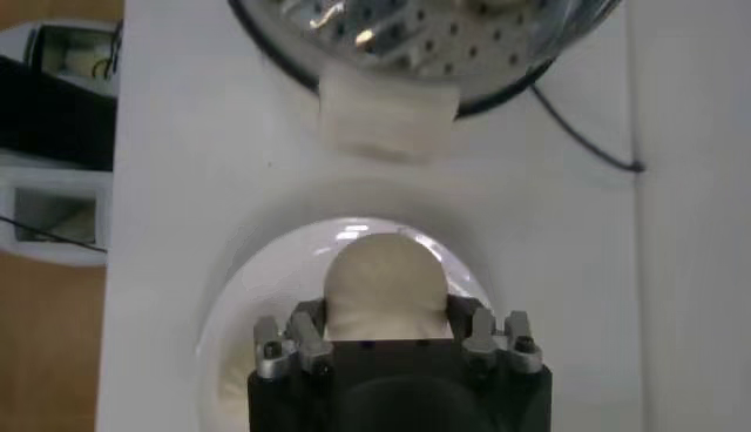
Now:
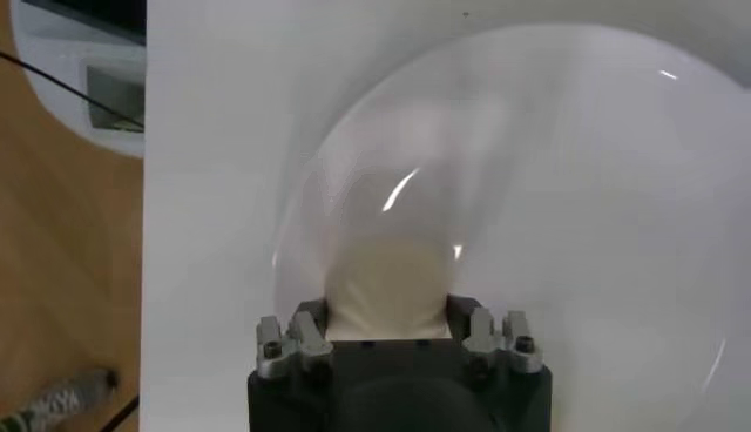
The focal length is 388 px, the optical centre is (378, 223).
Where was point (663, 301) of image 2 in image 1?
hidden
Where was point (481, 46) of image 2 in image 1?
[314, 230]
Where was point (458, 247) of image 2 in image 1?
hidden
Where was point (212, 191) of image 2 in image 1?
[154, 319]
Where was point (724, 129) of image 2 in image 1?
[446, 266]
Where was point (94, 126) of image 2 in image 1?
[19, 239]
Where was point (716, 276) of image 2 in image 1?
hidden
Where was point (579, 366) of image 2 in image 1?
hidden
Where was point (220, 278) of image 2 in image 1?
[158, 377]
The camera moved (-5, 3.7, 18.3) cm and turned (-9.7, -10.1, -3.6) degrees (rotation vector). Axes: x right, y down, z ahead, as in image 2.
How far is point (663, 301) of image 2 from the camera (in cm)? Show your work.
Same point in image 1: hidden, so can't triangulate
Depth ≈ 24.1 cm
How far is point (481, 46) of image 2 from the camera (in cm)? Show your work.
Same point in image 1: (314, 230)
Lens distortion: small
Corrected for the turn = (314, 230) rotated by (9.7, 10.1, 3.6) degrees = (385, 162)
Shift in y = 162 - 46 = 116 px
Pixels from centre = 162 - 223 = -61 px
Depth = (focal length · move down - pixels from centre · move ahead) / shift = (388 · 3.7 - (-61) · 18.3) / 116 = (1435.6 - (-1116.3)) / 116 = 2551.9 / 116 = 22.0 cm
